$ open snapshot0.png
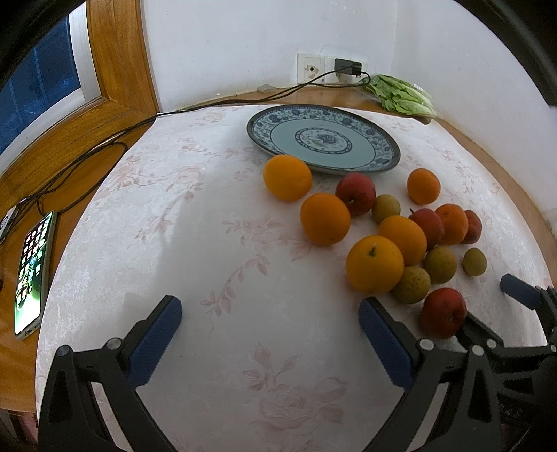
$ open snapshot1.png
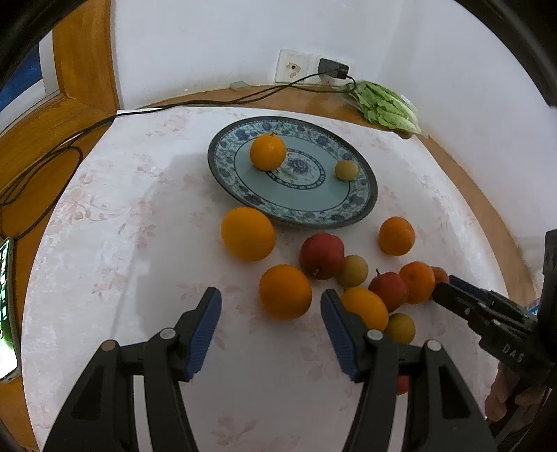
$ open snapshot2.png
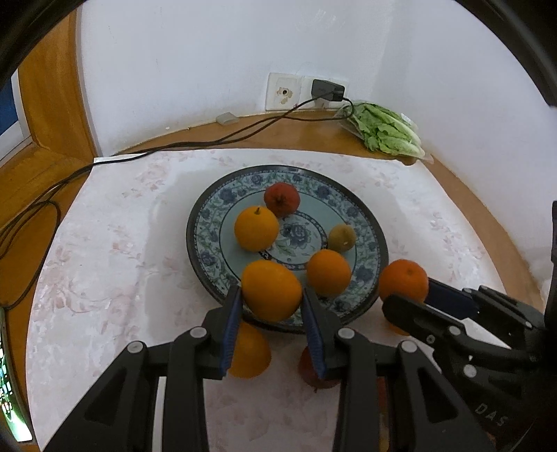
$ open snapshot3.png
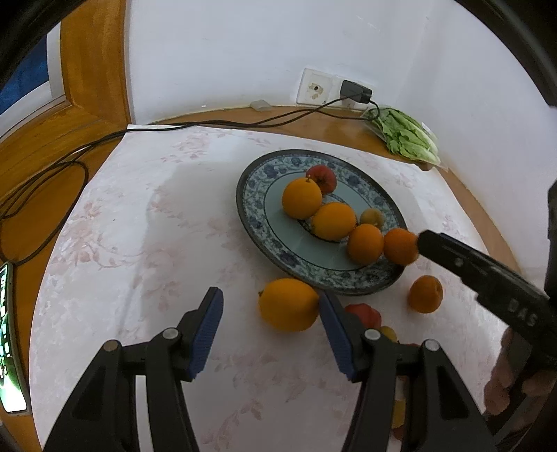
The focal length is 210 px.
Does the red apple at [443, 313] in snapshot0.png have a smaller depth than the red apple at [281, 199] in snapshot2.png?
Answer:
yes
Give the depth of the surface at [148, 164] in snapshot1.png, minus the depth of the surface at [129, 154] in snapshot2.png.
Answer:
-2.5 in
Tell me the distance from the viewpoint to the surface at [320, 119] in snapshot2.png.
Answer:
around 16.1 in
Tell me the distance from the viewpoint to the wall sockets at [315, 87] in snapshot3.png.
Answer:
around 14.5 in
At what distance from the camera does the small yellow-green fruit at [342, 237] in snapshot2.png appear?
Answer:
around 6.6 in
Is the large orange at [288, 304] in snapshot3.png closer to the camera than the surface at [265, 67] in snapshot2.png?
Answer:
yes
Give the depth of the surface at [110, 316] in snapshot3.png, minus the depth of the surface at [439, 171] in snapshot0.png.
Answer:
-3.8 in
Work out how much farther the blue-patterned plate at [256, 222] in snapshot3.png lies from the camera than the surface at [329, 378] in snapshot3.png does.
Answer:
around 2.0 in
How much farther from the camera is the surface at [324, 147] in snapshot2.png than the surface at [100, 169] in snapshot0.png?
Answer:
4.0 in
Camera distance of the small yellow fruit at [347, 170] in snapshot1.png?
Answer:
around 7.8 in
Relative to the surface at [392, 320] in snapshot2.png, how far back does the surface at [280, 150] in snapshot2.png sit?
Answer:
around 7.6 in
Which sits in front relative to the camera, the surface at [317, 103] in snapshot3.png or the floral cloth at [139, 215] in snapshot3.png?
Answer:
the floral cloth at [139, 215] in snapshot3.png
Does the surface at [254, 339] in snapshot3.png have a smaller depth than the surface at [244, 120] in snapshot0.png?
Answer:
yes
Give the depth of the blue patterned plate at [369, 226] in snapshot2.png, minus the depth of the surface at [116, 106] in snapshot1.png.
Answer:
-1.6 in
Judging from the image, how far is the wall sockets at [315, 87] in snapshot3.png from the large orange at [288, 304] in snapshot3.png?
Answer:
around 17.8 in
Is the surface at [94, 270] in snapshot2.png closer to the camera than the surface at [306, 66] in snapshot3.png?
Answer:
yes
